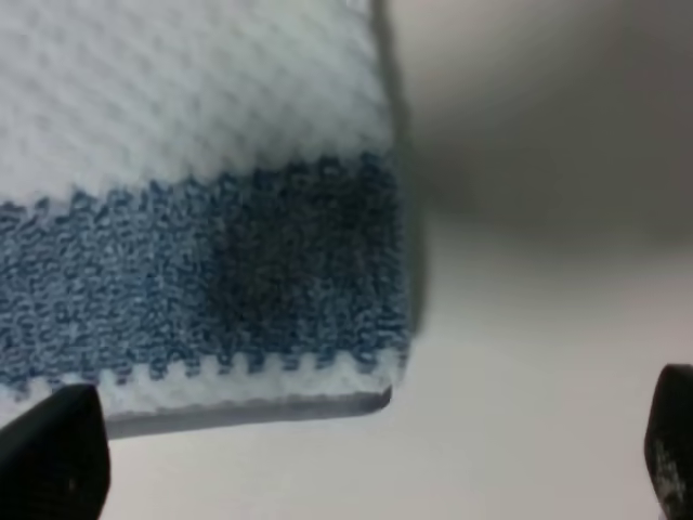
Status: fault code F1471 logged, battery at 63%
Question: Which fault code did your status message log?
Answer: The logged fault code is F1471.

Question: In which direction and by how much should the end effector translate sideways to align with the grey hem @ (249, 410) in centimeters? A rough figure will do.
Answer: left by 3

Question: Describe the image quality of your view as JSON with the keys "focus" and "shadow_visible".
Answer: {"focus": "soft", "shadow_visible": true}

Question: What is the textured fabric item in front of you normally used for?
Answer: Wiping or drying things

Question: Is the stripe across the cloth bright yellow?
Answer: No, it's blue.

